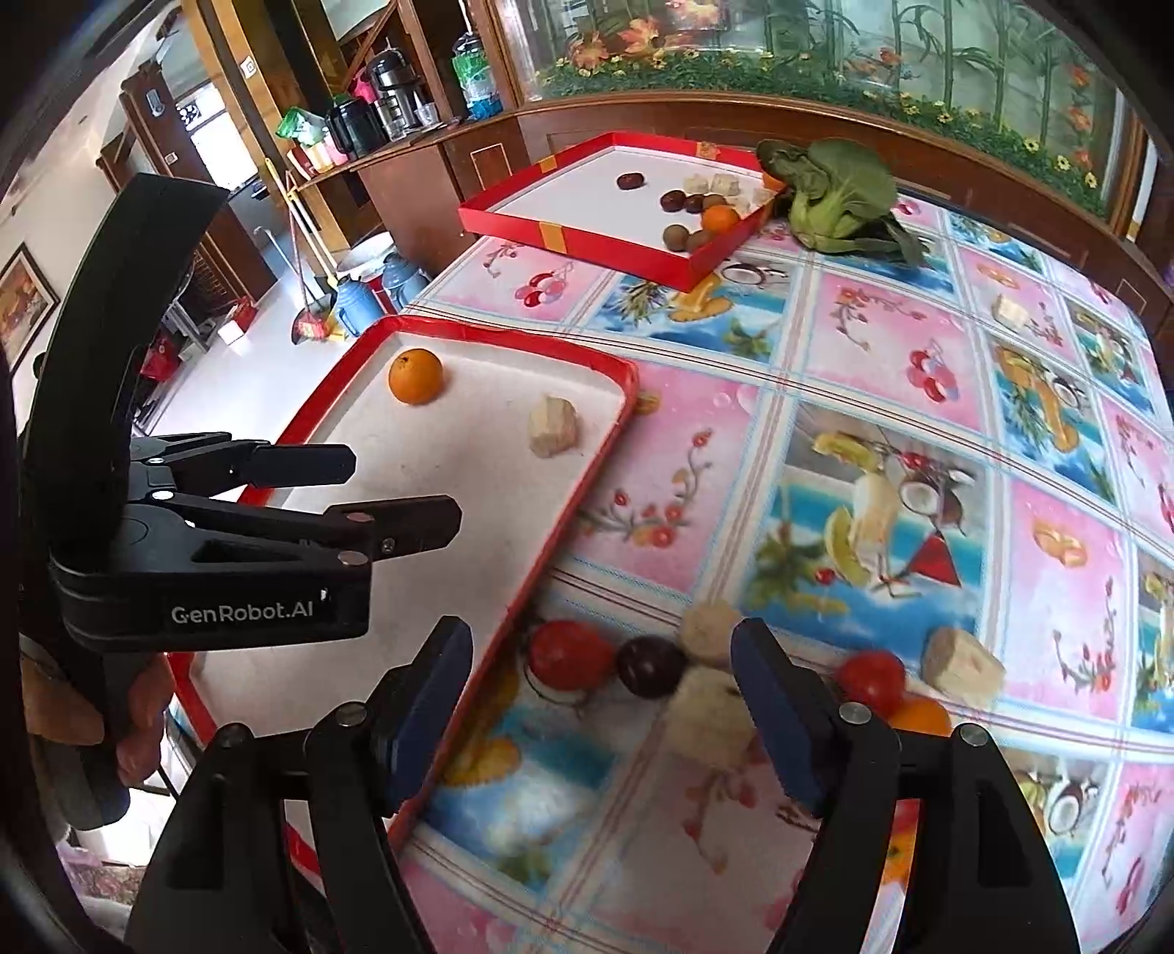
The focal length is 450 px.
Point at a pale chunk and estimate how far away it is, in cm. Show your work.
Position in the image: (552, 425)
Edges: (554, 397), (554, 455)
Size in the image = 455 - 397 = 58 px
Physical size: about 2.9 cm
Depth = focal length * physical size / size in the image = 450 * 2.9 / 58 = 22.5 cm
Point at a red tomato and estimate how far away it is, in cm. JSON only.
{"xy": [569, 652], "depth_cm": 16.4}
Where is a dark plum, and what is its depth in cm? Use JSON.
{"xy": [650, 666], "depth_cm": 15.9}
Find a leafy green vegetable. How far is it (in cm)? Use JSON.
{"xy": [837, 191], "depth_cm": 25.4}
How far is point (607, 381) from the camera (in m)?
0.245
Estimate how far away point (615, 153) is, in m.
0.447
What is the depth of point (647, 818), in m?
0.149
